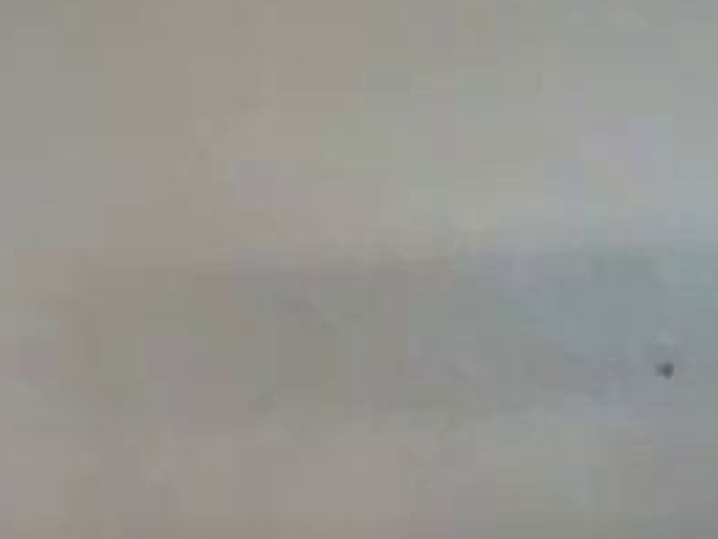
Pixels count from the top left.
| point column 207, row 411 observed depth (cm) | 19 |
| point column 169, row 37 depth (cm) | 19 |
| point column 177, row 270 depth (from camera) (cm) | 19 |
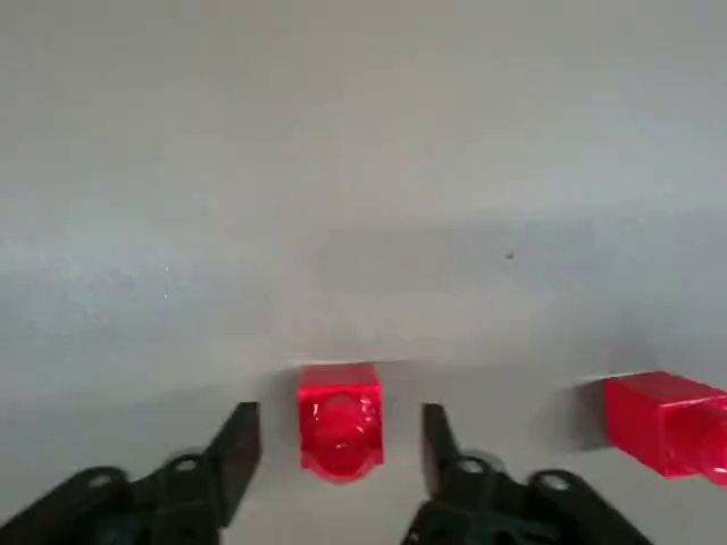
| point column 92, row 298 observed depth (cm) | 19 |
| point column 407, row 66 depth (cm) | 20 |
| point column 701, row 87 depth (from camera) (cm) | 21 |
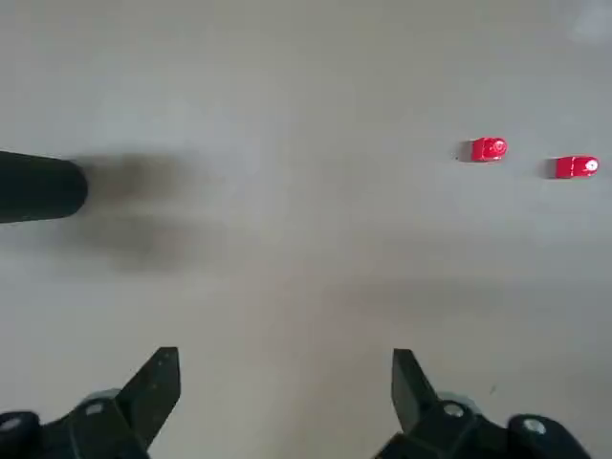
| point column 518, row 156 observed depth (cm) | 59 |
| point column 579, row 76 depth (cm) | 58 |
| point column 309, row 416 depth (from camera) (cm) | 64 |
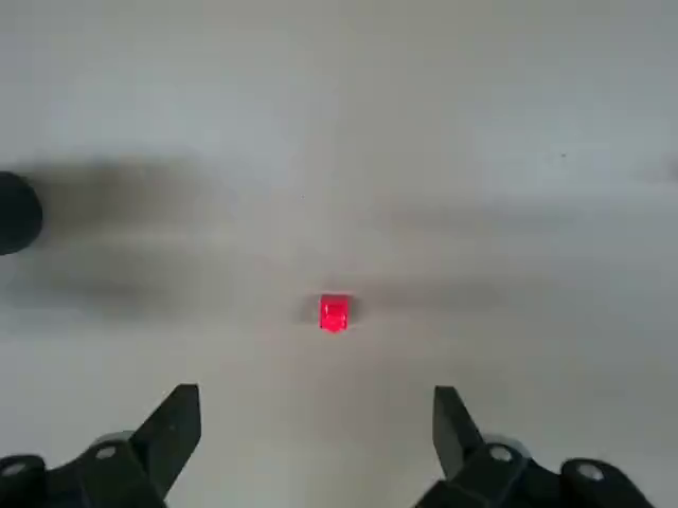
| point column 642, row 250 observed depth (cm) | 48 |
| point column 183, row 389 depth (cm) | 13 |
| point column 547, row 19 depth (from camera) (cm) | 43 |
